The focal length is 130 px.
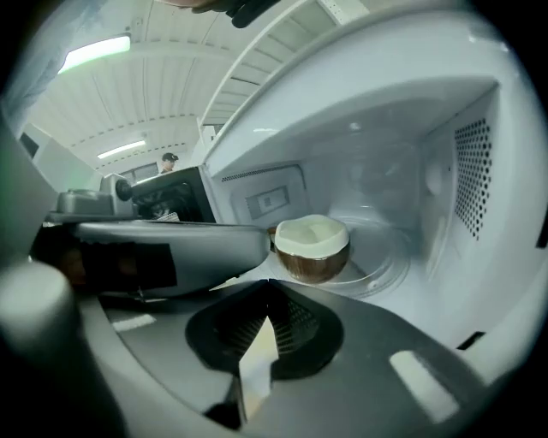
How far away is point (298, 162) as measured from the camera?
333 mm

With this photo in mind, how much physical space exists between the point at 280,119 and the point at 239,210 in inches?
8.25

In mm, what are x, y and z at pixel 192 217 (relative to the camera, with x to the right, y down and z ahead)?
(-141, 2, 207)

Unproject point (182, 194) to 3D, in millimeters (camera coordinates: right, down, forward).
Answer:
(-150, -36, 190)

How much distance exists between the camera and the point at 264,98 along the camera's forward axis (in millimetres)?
63

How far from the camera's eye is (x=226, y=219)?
22.6 centimetres

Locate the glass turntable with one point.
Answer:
[390, 262]

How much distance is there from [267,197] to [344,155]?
0.674 feet

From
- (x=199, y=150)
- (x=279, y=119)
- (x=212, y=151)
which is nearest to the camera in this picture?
(x=279, y=119)

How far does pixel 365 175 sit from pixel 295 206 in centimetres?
19.6

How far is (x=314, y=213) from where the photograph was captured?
0.380 m

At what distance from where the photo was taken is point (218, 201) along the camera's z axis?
0.214 m

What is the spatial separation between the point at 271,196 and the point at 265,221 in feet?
0.212

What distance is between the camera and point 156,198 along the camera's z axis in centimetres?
16.9

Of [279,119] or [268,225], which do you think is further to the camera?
[268,225]

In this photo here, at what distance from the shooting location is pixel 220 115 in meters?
1.380

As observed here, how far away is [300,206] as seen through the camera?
0.373 meters

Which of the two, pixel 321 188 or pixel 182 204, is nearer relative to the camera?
pixel 182 204
